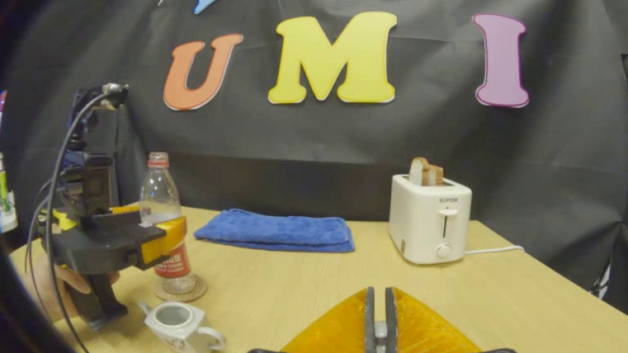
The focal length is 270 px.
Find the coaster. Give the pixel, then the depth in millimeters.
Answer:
(194, 294), 340 millimeters

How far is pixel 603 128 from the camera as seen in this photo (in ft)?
1.161

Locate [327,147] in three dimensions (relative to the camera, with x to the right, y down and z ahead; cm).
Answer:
(3.3, -8.6, 68.9)

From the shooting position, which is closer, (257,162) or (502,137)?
(502,137)

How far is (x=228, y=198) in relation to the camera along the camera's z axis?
78.4 centimetres

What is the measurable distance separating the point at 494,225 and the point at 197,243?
2.450 ft

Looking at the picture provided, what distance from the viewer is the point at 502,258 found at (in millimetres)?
395

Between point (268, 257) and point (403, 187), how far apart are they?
30.9 centimetres

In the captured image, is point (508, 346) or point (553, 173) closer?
point (508, 346)

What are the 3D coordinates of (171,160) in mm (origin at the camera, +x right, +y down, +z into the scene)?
(-504, -57, 831)

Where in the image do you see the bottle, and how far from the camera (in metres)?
(162,199), 0.312 metres

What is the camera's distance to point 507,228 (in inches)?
21.78

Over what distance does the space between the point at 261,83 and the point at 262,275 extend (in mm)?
578

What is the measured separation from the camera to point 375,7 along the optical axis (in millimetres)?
624

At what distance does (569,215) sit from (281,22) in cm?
105.1

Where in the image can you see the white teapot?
[180,327]

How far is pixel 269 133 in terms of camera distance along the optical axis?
0.723m

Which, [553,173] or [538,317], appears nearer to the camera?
[538,317]

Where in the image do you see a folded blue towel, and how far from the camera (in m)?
[277,232], 0.579 m

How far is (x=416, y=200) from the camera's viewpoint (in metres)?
0.425

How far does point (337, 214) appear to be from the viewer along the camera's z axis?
71.9 cm

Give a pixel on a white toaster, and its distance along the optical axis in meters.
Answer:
(428, 219), 0.417 meters
